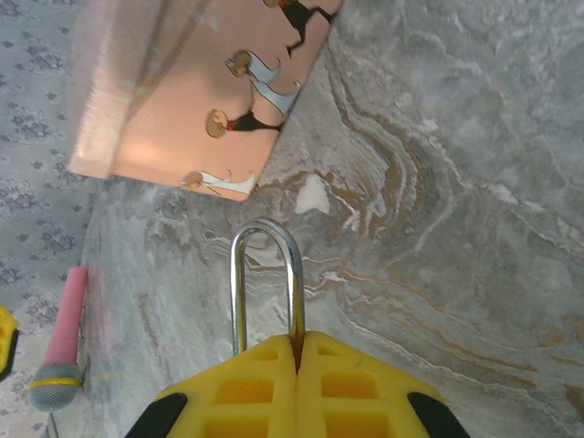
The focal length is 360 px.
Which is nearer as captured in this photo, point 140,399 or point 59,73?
point 140,399

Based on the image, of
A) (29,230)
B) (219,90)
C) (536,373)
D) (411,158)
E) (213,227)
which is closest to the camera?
(536,373)

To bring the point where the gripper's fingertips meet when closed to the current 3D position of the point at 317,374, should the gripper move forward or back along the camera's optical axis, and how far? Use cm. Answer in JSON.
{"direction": "back", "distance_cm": 2.3}

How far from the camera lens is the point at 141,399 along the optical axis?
272 mm

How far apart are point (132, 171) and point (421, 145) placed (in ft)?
0.391

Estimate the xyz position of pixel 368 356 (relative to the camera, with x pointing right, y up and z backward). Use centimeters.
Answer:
(1.6, -3.0, -7.8)

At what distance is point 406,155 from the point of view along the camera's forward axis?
0.397 feet

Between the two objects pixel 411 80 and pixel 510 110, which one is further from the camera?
pixel 411 80

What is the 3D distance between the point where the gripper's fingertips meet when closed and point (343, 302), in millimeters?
43

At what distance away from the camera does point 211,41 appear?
0.461ft

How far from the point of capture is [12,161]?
0.544m

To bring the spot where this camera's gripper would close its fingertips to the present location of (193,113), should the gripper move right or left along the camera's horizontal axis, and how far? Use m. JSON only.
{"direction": "left", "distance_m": 0.044}

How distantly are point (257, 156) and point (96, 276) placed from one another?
1.234 feet

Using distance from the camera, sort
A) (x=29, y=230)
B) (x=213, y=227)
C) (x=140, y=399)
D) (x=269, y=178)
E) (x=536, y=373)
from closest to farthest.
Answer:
(x=536, y=373), (x=269, y=178), (x=213, y=227), (x=140, y=399), (x=29, y=230)

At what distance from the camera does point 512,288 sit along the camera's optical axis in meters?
0.090

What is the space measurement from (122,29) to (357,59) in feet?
0.294

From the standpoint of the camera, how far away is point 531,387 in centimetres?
8.4

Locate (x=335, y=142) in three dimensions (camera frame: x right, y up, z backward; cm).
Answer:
(1.8, 3.2, -14.9)

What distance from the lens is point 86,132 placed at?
137 millimetres

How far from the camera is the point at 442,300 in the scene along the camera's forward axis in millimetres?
104

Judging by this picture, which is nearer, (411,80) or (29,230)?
(411,80)

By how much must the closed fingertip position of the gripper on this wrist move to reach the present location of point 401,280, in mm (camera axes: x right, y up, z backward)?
(34, 16, -22)

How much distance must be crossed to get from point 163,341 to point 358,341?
0.597ft

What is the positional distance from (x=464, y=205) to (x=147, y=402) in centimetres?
26.5

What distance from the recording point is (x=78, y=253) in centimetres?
59.6

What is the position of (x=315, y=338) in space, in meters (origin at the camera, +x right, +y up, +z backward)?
(0.005, -0.029, -0.087)

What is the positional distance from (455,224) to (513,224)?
0.015 meters
